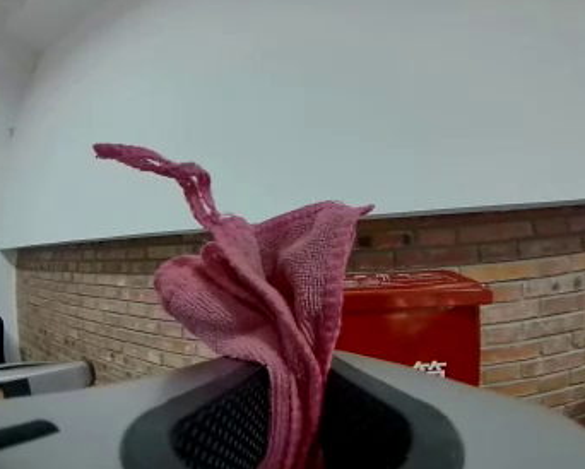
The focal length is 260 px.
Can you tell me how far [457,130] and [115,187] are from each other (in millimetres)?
1083

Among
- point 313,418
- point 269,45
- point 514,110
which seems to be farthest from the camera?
point 269,45

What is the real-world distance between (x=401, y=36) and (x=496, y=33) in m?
0.291

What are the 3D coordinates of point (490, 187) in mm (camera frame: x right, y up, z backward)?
(460, 104, -504)

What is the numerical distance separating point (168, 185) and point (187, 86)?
0.349 metres

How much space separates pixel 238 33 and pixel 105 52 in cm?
82.9

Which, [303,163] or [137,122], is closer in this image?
[303,163]

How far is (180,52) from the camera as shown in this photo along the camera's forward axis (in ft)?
2.584

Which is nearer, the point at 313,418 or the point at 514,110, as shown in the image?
the point at 313,418

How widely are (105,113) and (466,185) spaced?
1.306m

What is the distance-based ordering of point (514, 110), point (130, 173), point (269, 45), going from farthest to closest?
point (130, 173) > point (269, 45) > point (514, 110)

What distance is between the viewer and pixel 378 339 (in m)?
0.324

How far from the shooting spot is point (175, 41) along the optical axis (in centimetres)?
80.3

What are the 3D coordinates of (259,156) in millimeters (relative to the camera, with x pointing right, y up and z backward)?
(-91, 209, -674)

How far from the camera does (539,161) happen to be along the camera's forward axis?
18.20 inches

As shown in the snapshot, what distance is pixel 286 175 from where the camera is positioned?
2.133ft

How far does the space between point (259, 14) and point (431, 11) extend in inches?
22.11

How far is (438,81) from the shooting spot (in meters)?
0.540

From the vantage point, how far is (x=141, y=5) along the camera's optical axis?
36.04 inches

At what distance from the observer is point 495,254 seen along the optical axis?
1.998 feet

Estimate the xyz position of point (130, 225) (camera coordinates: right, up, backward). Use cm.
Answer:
(-53.7, 2.5, -78.3)

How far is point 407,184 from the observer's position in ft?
1.842
